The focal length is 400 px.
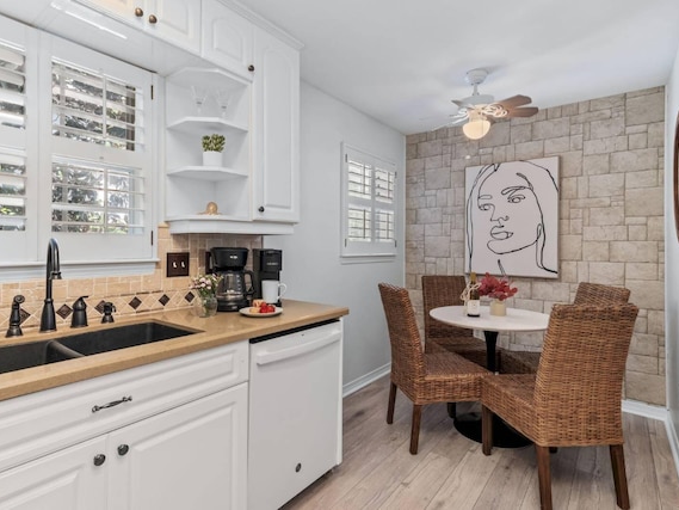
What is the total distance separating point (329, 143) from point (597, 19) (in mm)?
1857

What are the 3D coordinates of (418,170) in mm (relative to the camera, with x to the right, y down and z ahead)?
(841, -912, 4316)

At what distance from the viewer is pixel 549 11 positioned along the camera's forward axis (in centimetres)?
214

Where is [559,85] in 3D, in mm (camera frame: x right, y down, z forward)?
(1670, -1293, 3106)

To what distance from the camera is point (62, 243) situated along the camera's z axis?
1.69 meters

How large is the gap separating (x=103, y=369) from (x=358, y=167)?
285 centimetres

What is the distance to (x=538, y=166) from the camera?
11.7ft

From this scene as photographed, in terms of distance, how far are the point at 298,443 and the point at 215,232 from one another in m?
1.15

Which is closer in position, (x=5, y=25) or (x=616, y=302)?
(x=5, y=25)

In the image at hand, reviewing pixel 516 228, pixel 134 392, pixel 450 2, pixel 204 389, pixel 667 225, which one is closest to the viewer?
pixel 134 392

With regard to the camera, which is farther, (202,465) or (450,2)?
(450,2)

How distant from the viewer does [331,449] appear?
86.5 inches

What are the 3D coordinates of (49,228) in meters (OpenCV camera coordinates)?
(-1.23, -0.11, 1.64)

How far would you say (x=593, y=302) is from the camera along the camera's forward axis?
283cm

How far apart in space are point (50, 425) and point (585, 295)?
318 centimetres

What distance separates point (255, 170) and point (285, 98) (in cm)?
51

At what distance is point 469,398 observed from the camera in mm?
2513

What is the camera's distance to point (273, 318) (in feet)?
6.38

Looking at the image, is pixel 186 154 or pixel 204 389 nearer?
pixel 204 389

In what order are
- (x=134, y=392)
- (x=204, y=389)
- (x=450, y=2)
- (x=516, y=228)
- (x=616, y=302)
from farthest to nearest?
(x=516, y=228)
(x=616, y=302)
(x=450, y=2)
(x=204, y=389)
(x=134, y=392)

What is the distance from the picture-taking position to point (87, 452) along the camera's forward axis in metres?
1.17

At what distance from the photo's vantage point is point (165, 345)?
142cm

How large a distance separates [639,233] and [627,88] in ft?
3.71
